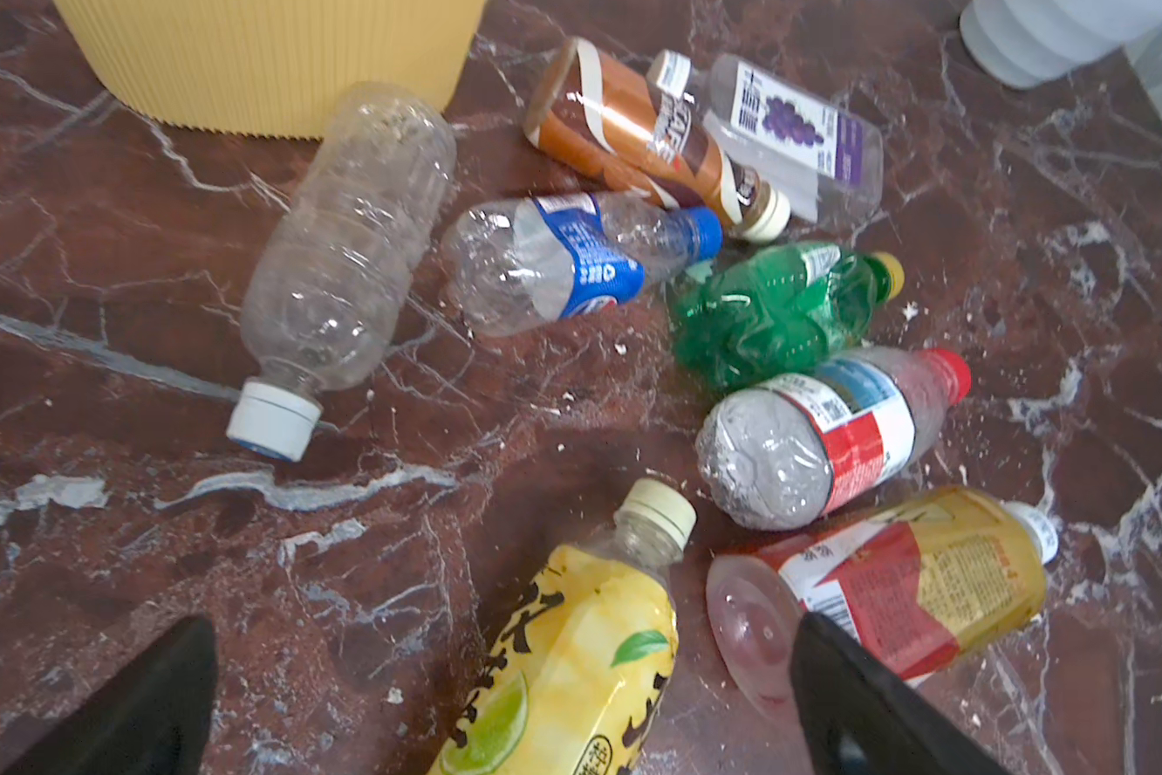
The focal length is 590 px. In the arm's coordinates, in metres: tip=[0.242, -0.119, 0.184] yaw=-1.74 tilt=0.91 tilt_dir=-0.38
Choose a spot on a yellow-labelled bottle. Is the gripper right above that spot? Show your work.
Yellow-labelled bottle: pixel (556, 701)
Where the gripper would land: (387, 618)
Offset right in the picture ≈ 0.054 m
Offset up in the picture ≈ -0.023 m
Picture right, in the arm's axes = (cos(yaw), sin(yaw)) = (cos(-1.74), sin(-1.74)) = (-0.168, -0.986)
Picture up, in the arm's axes = (-sin(yaw), cos(yaw)) = (0.986, -0.168)
Move = offset right × picture right + offset up × picture up = 0.054 × (-0.168, -0.986) + (-0.023) × (0.986, -0.168) = (-0.032, -0.049) m
Target = tip + move = (0.242, -0.119) + (-0.032, -0.049) = (0.210, -0.168) m
Length of the move = √((-0.032)² + (-0.049)²) = 0.059 m
Lined up (within 0.02 m)? 0.059 ≥ 0.02, so no
